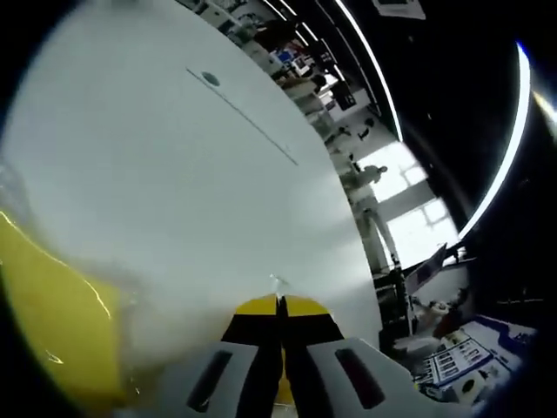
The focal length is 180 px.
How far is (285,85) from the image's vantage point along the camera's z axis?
221.7cm

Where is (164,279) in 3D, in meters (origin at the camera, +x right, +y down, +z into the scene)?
(-0.071, 0.043, 0.089)

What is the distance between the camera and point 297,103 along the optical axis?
87.30 inches

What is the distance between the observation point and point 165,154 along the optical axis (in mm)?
125

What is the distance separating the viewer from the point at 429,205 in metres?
3.67

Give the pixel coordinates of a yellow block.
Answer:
(52, 318)

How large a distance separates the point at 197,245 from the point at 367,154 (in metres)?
5.87

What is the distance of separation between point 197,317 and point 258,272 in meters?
0.07

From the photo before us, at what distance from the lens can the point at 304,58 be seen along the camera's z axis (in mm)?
2361

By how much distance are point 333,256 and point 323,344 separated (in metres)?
0.30

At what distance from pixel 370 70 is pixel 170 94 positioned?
18.715ft

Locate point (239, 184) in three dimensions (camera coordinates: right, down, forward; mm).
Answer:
(-46, -27, 194)

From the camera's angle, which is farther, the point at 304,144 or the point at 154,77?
the point at 304,144

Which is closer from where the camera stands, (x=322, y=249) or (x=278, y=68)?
(x=322, y=249)

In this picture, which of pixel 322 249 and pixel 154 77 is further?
pixel 322 249

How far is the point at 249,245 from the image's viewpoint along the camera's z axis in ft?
0.55

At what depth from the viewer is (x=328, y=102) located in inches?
122.15

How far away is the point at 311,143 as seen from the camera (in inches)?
26.12
